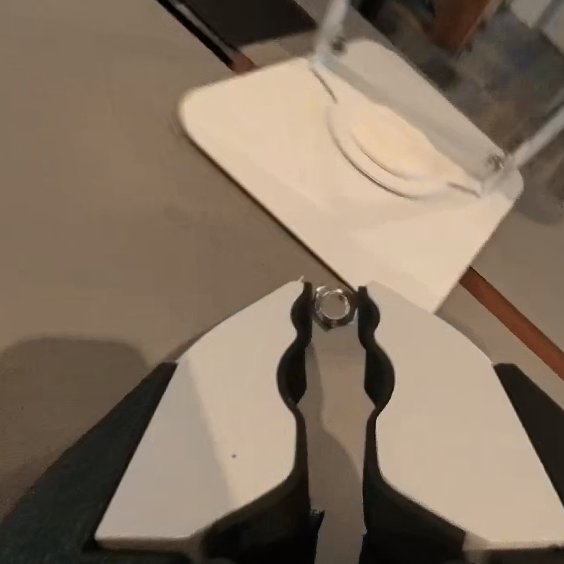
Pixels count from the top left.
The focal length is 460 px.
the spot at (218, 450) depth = 7 centimetres
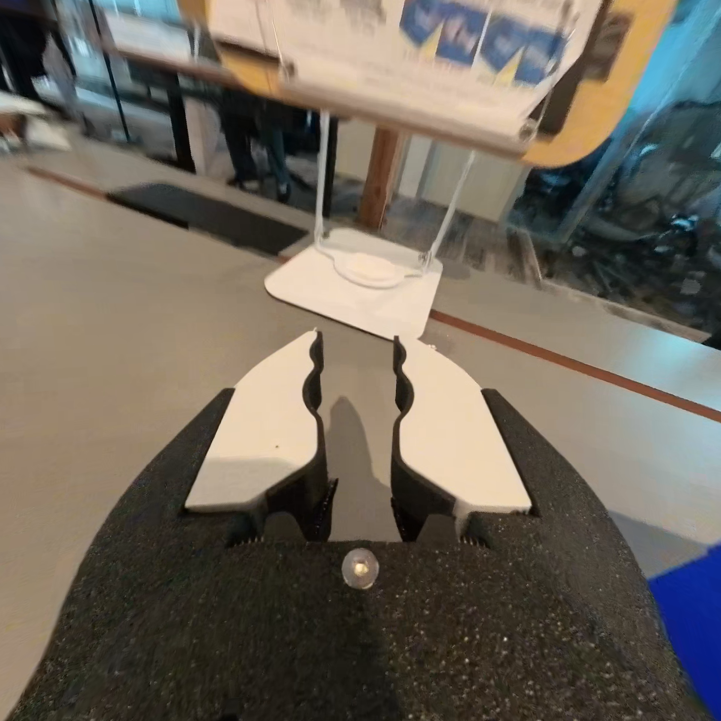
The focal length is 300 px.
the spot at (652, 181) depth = 257 centimetres
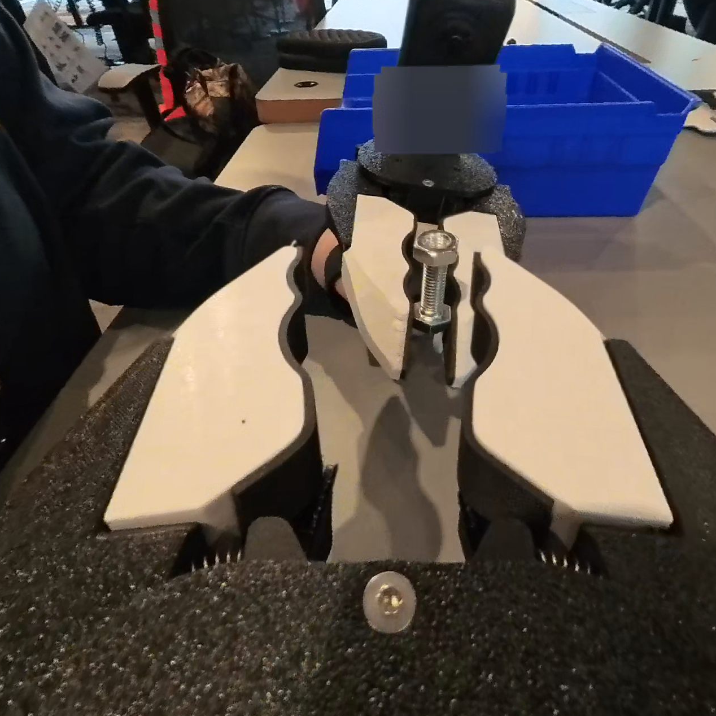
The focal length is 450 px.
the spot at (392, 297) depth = 16 centimetres
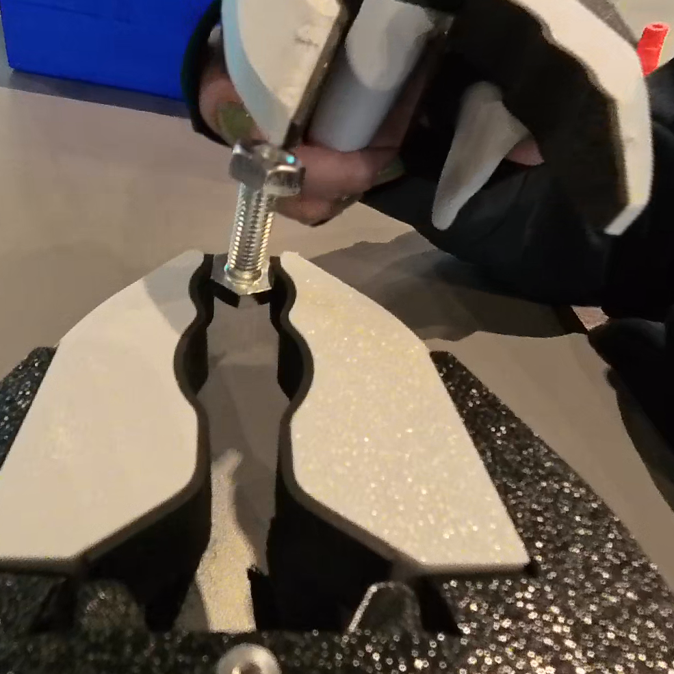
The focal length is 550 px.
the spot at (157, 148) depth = 35 centimetres
